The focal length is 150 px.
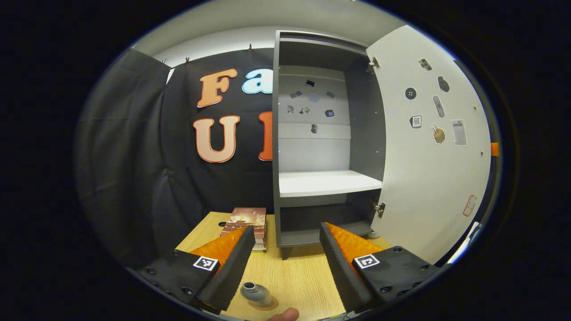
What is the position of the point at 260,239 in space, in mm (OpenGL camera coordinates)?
(-86, -317, -441)

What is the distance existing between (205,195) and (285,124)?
73.1 centimetres

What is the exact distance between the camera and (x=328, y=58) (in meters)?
0.46

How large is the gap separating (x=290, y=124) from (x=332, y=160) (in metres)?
0.28

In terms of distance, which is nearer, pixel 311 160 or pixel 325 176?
pixel 325 176

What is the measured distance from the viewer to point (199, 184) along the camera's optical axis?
0.82 meters

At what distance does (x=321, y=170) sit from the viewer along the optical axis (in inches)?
25.62

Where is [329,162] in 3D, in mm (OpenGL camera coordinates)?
(216, 0, -651)

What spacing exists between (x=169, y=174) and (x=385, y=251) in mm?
1082

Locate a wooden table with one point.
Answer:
(294, 272)

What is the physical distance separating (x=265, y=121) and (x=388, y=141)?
65.4cm

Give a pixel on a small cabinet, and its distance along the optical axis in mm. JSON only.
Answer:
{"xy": [321, 133], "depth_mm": 632}

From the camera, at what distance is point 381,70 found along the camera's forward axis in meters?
0.29

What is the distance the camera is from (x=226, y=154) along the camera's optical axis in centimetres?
81.6

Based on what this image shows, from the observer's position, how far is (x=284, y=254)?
46.2 centimetres

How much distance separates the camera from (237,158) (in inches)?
32.32

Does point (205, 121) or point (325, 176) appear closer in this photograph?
point (325, 176)

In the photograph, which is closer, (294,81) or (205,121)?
(294,81)

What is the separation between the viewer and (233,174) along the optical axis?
0.83 metres
